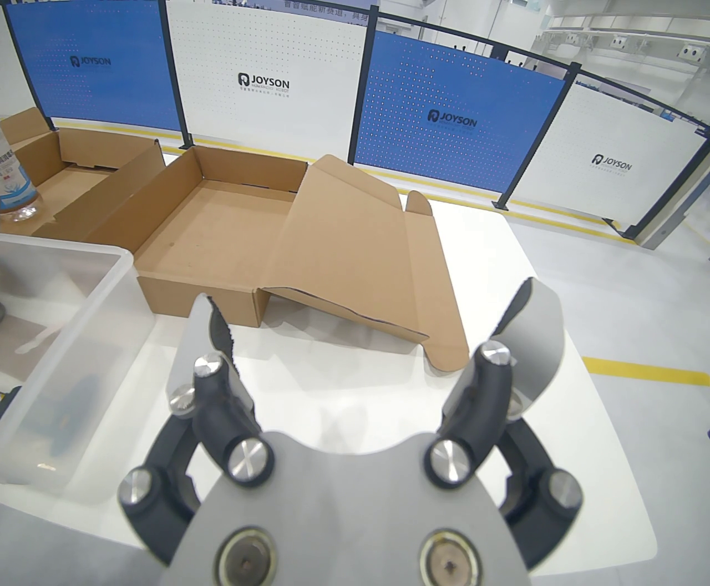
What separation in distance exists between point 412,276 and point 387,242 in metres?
0.071

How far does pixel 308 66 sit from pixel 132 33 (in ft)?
4.513

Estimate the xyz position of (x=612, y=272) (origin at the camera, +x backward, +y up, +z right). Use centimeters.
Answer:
(-197.8, 8.7, 202.3)

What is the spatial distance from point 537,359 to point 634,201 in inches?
134.76

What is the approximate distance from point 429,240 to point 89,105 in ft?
11.263

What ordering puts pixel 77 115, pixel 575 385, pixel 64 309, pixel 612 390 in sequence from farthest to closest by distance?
pixel 77 115
pixel 612 390
pixel 575 385
pixel 64 309

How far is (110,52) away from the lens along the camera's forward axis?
1.873 m

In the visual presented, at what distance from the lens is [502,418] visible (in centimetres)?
6.1

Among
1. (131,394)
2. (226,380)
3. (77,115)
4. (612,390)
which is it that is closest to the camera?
(226,380)

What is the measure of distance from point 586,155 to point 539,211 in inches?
22.42

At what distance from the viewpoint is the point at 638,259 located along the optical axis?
7.184 ft

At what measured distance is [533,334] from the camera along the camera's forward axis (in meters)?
0.074

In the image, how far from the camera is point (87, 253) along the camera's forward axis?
0.234 meters

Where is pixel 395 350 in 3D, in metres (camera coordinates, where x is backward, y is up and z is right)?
(-0.324, -0.082, 0.051)

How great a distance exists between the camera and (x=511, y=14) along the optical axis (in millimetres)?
2133

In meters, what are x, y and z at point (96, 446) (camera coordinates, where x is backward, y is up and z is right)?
(-0.211, -0.142, -0.224)

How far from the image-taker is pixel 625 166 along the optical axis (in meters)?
2.070

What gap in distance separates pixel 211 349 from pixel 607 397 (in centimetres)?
178.5

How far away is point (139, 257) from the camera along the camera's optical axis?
1.169ft

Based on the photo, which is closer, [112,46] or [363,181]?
[363,181]

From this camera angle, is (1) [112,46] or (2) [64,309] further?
(1) [112,46]

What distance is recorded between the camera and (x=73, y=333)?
0.598 feet
